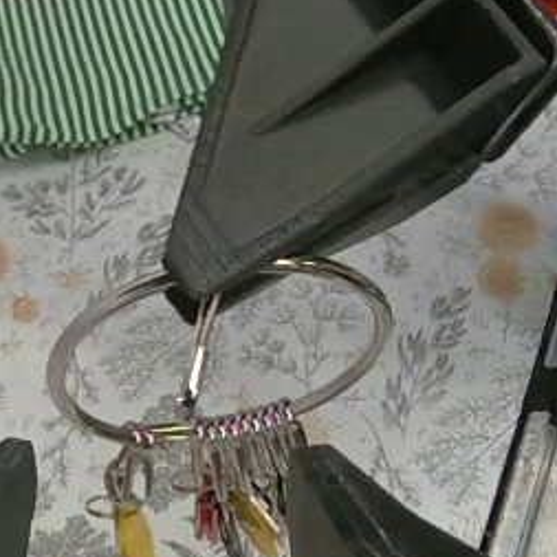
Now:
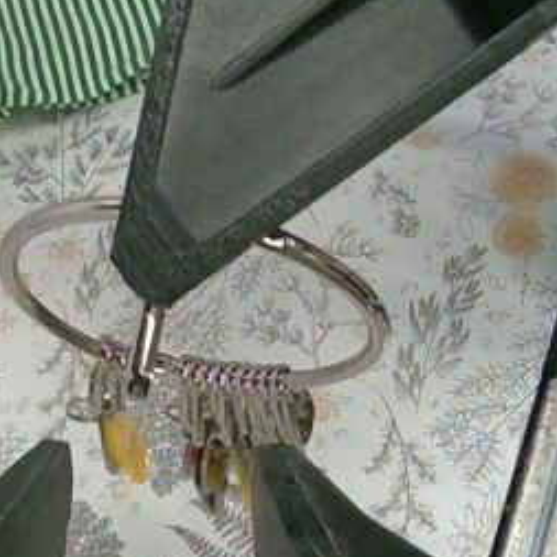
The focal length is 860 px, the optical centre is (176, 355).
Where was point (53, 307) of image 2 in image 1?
[60, 331]
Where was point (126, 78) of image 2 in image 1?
[136, 121]
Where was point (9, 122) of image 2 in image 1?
[23, 159]
